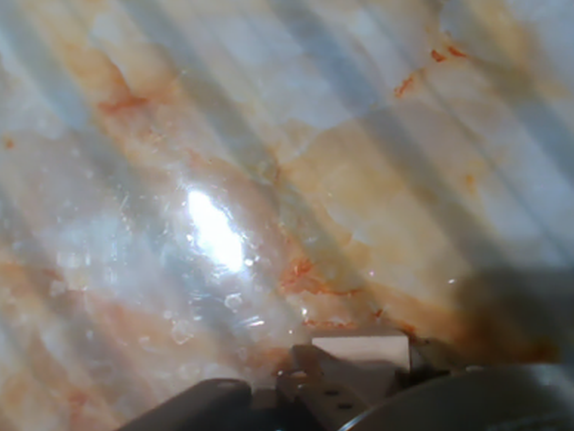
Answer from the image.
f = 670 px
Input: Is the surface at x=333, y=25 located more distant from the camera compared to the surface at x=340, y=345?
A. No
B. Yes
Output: B. Yes
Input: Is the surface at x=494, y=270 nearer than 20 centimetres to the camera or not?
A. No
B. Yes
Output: A. No
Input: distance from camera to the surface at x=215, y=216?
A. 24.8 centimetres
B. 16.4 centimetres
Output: A. 24.8 centimetres
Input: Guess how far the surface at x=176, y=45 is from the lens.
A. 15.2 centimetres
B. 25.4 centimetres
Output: B. 25.4 centimetres
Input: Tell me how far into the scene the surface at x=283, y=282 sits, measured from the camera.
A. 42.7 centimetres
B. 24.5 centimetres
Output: B. 24.5 centimetres
